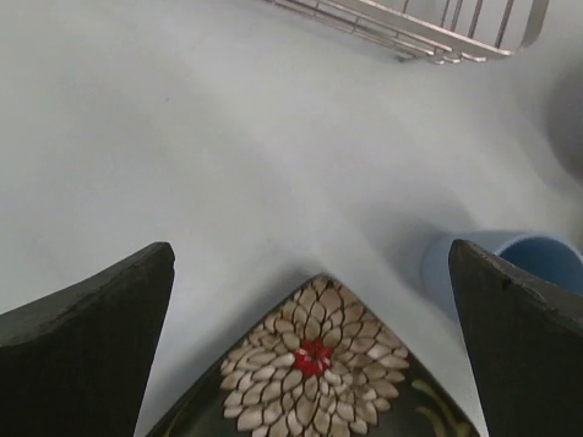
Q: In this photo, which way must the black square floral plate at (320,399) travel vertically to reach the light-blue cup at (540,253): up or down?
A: Up.
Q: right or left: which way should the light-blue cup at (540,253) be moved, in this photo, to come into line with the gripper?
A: Left.
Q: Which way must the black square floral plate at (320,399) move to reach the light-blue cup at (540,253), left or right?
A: Right.
